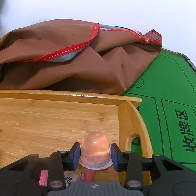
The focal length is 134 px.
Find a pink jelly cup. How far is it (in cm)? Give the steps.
Position in the image: (95, 149)
Edge pixels: (91, 131), (96, 170)
Size in pixels = √((96 - 91)² + (170 - 131)²) = 39 px
Actual size ≈ 4.2 cm
Depth = focal length · actual size / size in pixels = 134 · 4.2 / 39 = 14.4 cm
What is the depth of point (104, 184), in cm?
5.6
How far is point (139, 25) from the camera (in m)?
0.499
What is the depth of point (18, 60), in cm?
19.7
